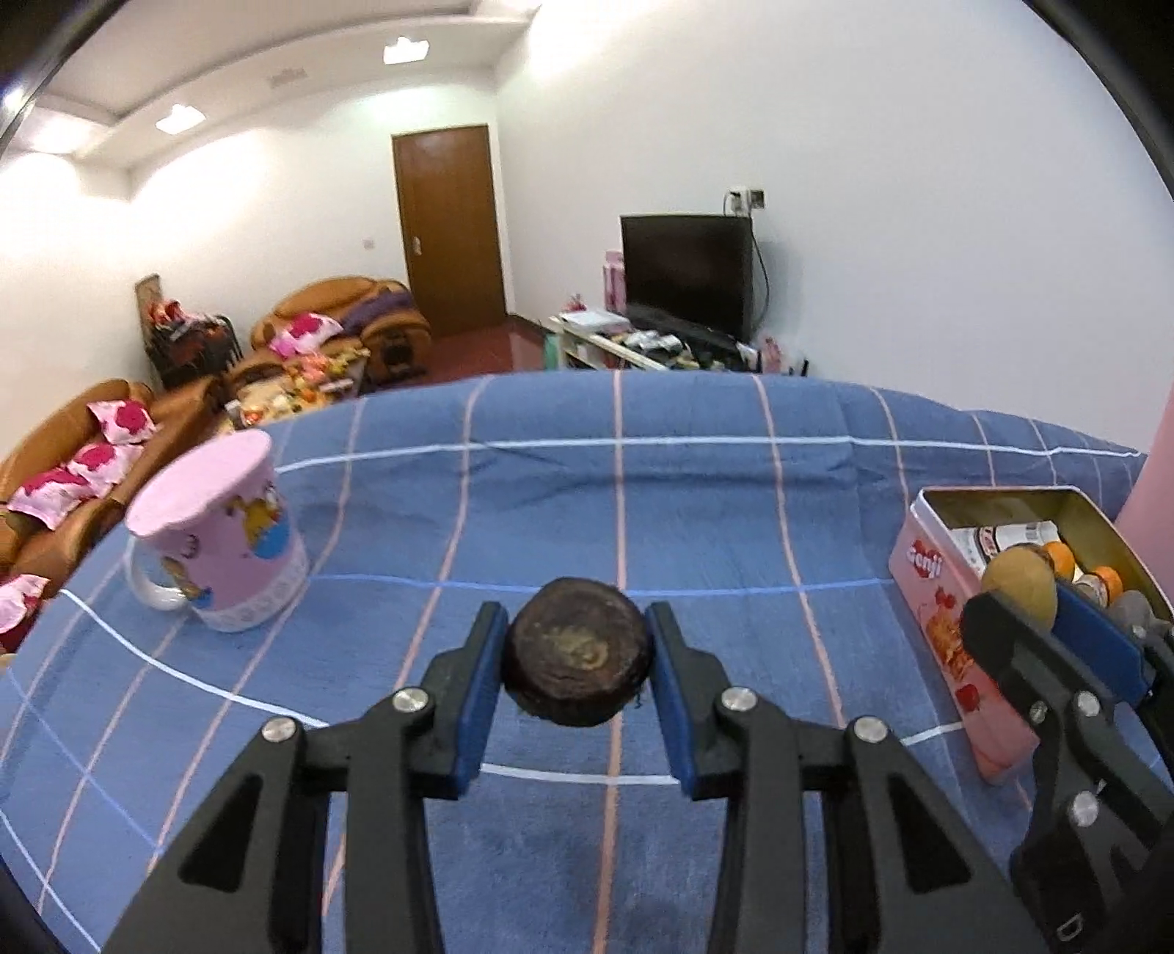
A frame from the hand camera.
[request] Which half of the photo, right or left, would you crop off to get rid of the pink mug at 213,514?
1. left
2. right
[reply] 1
[request] Tapping the pink mug on its left side as the camera sees it: will that move the pink mug away from the dark brown round fruit at 577,657?
1. yes
2. no
[reply] 2
